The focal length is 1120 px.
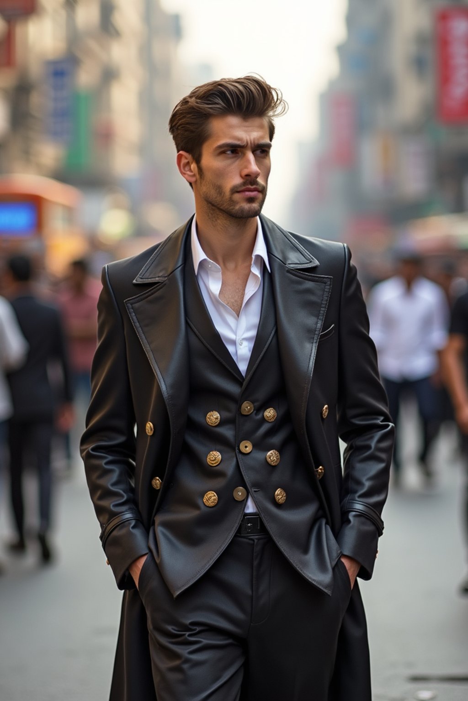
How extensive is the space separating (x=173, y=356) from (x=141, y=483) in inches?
13.4

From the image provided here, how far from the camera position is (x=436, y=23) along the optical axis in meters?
23.5

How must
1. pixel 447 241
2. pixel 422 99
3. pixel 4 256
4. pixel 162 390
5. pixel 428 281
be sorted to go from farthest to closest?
pixel 422 99
pixel 447 241
pixel 4 256
pixel 428 281
pixel 162 390

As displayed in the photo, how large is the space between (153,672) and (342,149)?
234ft

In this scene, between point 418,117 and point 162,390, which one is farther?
point 418,117

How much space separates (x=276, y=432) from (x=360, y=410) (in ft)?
0.93

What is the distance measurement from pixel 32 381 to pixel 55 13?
36.9 meters

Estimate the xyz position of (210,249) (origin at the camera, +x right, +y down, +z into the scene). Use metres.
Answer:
(-0.06, -0.27, 2.95)

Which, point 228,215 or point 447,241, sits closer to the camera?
point 228,215

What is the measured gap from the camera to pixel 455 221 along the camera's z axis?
128ft

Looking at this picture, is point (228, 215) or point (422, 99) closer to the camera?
point (228, 215)

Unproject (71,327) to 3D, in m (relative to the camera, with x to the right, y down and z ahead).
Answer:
(-1.68, -0.24, 11.58)

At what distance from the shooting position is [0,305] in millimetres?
7336

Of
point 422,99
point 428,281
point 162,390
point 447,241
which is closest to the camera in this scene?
point 162,390

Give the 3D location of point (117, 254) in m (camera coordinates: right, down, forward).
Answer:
(-3.15, -2.61, 30.45)

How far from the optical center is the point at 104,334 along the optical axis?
295cm

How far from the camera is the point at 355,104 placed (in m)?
75.4

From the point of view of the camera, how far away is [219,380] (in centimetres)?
277

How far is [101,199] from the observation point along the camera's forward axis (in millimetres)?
46781

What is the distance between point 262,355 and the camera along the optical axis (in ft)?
9.05

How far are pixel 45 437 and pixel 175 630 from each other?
5.33 meters

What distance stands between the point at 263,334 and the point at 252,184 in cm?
37

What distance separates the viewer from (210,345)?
9.10 ft
